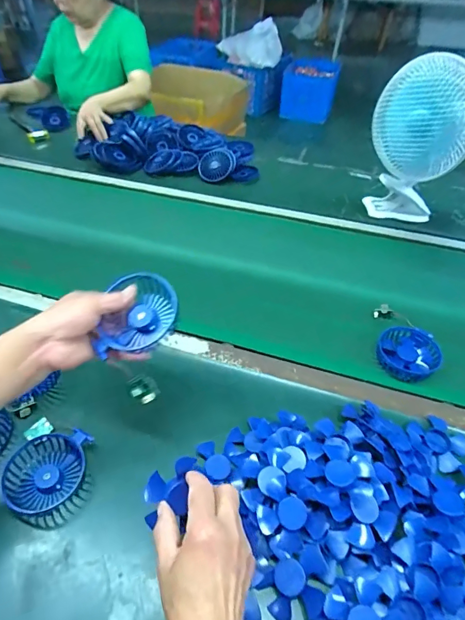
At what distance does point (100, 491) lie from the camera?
0.47 m

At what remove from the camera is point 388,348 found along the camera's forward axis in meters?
0.64

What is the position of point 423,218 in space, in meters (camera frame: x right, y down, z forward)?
(0.426, -0.205, 0.912)

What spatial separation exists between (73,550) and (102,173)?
0.84 m

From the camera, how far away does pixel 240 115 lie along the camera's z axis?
175.1 centimetres

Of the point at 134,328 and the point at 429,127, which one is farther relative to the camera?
the point at 429,127

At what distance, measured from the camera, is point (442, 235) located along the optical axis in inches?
34.74

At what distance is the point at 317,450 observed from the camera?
1.599 ft

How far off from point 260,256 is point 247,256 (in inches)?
1.00

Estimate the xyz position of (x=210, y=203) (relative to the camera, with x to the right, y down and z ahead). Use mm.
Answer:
(-53, -253, 947)

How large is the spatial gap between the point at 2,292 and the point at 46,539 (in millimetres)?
431

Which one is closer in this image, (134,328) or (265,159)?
(134,328)

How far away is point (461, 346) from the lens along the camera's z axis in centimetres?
70.0

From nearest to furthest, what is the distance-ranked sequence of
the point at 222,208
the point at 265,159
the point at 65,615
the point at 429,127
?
the point at 65,615, the point at 429,127, the point at 222,208, the point at 265,159

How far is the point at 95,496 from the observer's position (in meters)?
0.47

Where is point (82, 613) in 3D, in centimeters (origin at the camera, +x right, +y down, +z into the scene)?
(-14.9, 29.9, 40.1)

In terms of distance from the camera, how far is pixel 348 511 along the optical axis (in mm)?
435

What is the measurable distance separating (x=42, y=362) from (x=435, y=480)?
1.496 feet

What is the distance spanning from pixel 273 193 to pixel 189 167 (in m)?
0.23

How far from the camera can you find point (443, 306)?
749 mm

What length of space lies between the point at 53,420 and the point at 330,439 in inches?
13.99

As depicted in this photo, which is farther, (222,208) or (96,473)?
(222,208)

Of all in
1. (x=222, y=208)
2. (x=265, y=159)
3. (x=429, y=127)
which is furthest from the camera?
(x=265, y=159)
